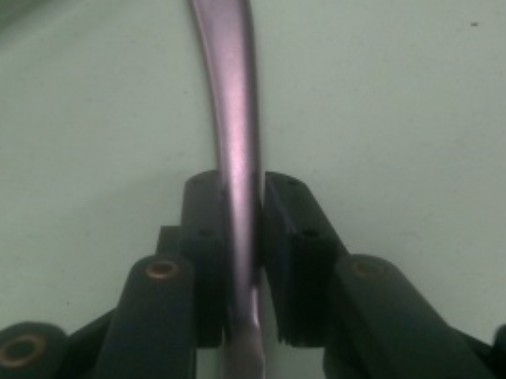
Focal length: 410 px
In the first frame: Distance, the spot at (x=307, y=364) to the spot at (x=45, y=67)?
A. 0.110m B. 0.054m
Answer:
A
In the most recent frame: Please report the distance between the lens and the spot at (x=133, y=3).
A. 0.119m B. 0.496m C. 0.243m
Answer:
A
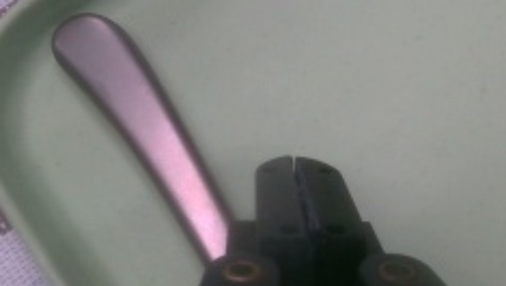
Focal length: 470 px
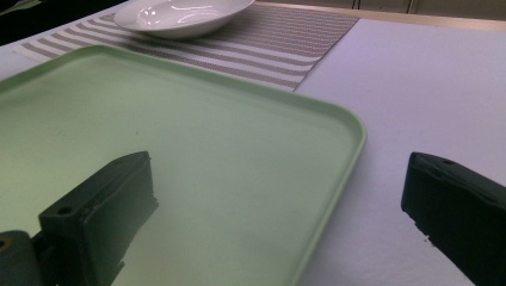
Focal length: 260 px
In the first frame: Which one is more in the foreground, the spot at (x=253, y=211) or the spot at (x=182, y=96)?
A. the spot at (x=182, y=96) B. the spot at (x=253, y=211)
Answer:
B
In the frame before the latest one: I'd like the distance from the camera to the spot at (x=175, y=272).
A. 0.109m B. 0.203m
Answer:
A
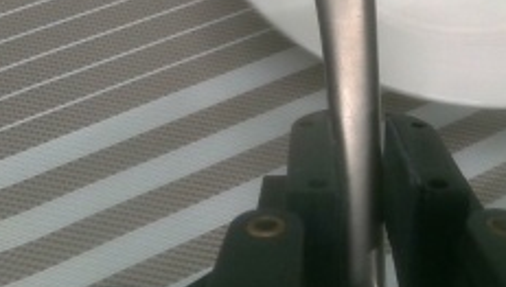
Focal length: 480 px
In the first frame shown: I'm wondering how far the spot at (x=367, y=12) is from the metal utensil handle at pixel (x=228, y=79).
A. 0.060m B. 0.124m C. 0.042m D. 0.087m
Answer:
A
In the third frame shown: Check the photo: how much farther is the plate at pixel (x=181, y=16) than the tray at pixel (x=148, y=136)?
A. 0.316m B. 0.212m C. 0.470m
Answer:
B
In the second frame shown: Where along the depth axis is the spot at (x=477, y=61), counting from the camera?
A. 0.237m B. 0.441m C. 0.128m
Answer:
C
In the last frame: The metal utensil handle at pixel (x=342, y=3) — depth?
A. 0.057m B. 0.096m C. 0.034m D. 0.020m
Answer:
B
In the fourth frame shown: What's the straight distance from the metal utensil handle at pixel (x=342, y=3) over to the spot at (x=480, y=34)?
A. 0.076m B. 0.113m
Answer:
B
